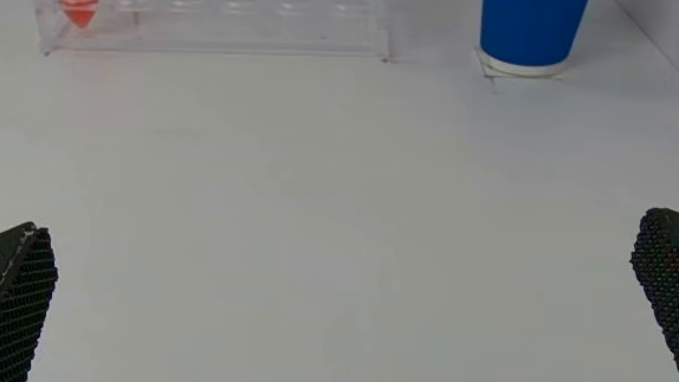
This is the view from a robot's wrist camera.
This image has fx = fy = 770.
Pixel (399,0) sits 63.3cm from the camera.
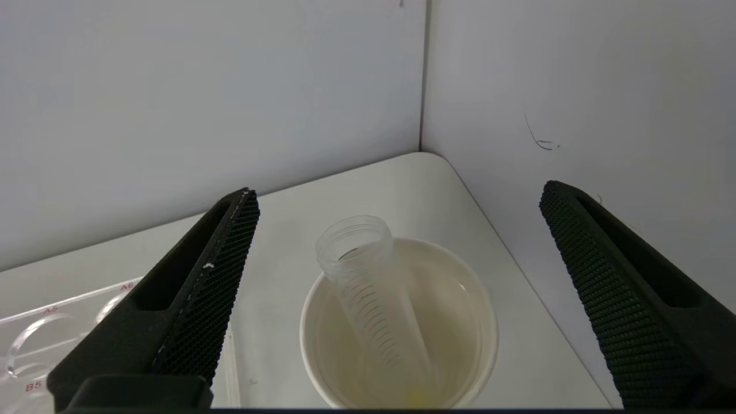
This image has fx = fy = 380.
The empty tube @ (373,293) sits 16.8cm from the camera.
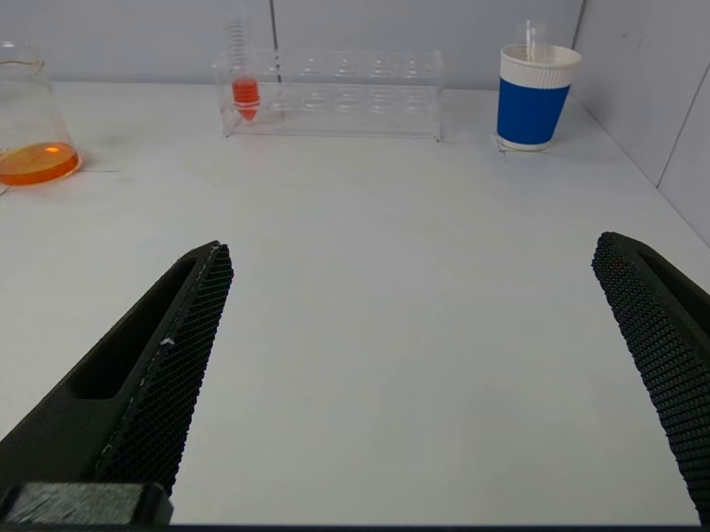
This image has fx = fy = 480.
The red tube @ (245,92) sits 51.5cm from the camera.
